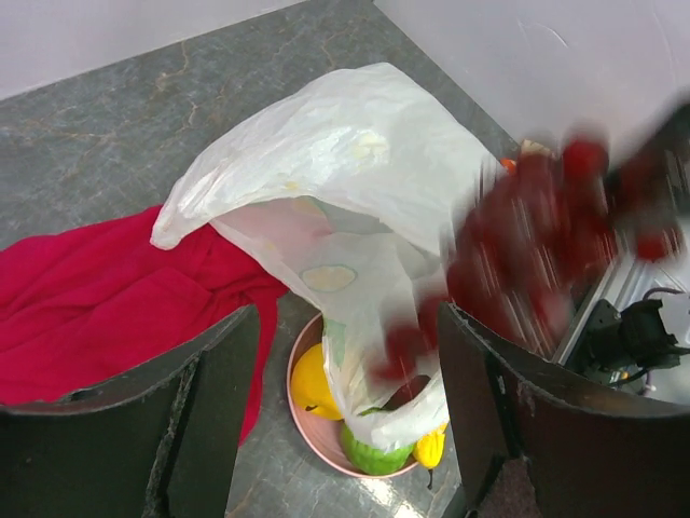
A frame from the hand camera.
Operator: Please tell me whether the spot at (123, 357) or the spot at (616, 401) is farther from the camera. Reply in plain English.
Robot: That's the spot at (123, 357).
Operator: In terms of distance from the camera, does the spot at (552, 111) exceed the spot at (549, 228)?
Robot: yep
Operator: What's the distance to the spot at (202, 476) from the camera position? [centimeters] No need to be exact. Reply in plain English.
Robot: The spot at (202, 476) sits about 9 centimeters away.
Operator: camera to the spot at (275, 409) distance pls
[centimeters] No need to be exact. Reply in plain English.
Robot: 46 centimeters or so.
